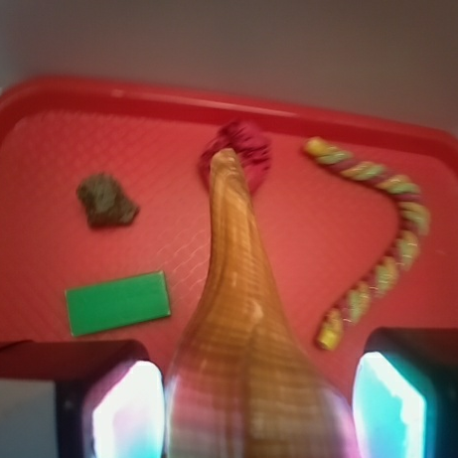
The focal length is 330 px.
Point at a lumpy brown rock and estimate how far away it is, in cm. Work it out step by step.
Location: (104, 199)
Opposite edges: (83, 179), (122, 225)
Apparent span = sqrt((122 - 83)^2 + (225 - 179)^2) = 60 px
Real span ≈ 3.8 cm
Distance = focal length * real span / apparent span = 330 * 3.8 / 60 = 20.9 cm
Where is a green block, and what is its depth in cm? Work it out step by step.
Location: (117, 303)
Opposite edges: (68, 313), (167, 293)
Apparent span = sqrt((167 - 68)^2 + (313 - 293)^2) = 101 px
Real span ≈ 6.0 cm
Distance = focal length * real span / apparent span = 330 * 6.0 / 101 = 19.6 cm
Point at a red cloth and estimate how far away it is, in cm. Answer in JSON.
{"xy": [243, 136], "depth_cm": 21.0}
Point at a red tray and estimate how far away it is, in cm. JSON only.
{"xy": [23, 245], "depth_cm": 21.2}
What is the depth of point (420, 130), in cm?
27.9
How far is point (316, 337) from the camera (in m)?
0.24
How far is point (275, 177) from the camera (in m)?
0.26
